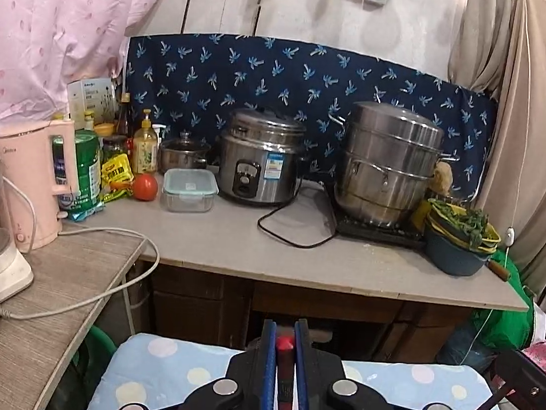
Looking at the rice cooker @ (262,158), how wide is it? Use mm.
229 mm
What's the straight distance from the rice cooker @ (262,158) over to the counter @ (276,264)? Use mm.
316 mm
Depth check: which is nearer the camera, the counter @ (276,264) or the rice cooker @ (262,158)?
the counter
